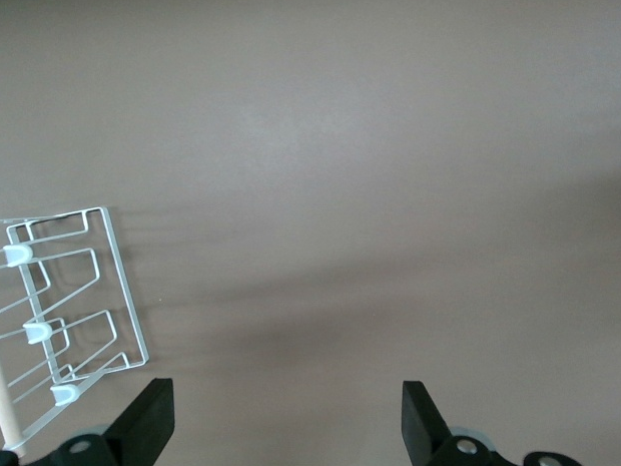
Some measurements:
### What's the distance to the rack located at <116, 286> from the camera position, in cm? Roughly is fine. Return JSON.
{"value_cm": 53}

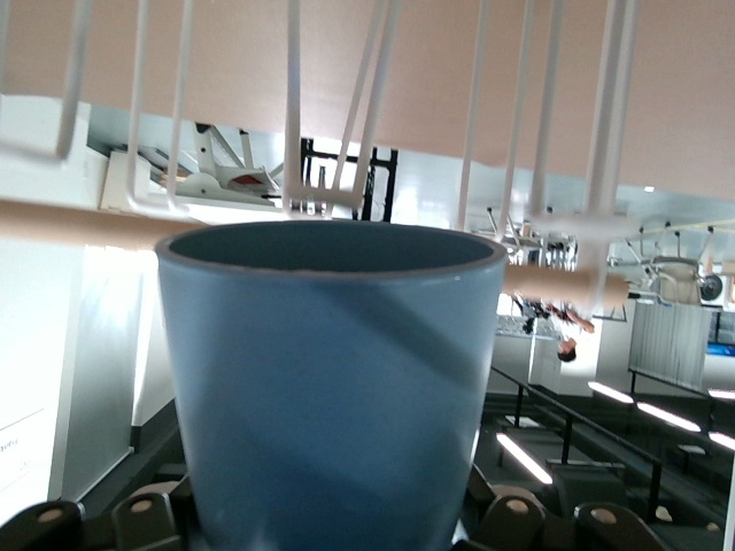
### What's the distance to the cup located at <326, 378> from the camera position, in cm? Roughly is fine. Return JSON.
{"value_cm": 8}

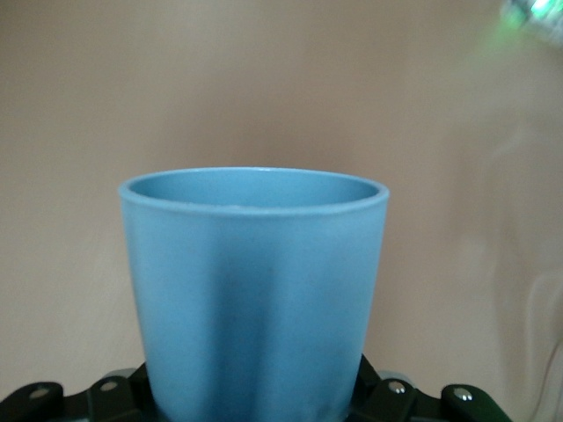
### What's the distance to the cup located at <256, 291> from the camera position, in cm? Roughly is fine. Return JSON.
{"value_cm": 9}

